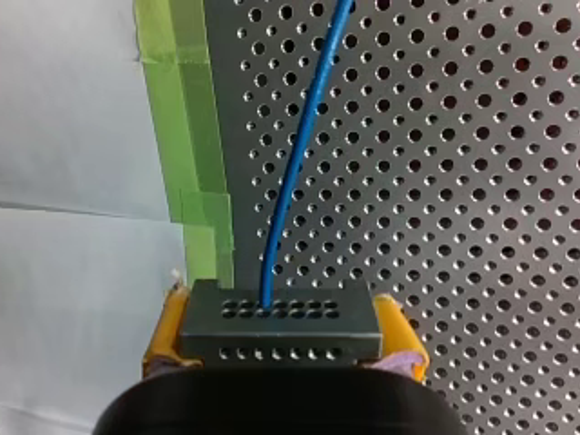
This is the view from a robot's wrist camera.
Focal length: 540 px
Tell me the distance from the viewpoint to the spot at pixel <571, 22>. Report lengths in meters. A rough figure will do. Around 0.32 meters.
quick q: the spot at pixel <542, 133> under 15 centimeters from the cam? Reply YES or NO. NO.
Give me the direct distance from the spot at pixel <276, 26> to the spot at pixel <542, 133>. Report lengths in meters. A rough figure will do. Around 0.18 meters.
